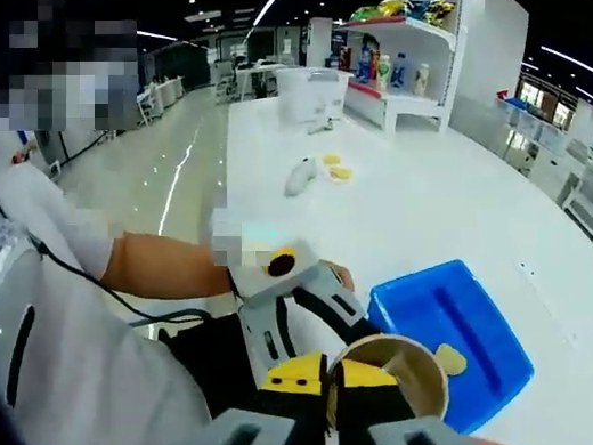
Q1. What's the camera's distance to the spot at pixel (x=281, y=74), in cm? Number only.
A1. 97.8

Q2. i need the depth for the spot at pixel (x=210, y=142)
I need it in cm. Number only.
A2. 326.8

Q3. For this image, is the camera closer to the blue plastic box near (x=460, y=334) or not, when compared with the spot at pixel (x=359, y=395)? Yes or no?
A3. No

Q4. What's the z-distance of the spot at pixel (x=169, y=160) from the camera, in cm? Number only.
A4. 293.5

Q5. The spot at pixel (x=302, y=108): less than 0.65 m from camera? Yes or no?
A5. No

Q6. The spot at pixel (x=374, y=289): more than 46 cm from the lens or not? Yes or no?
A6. No

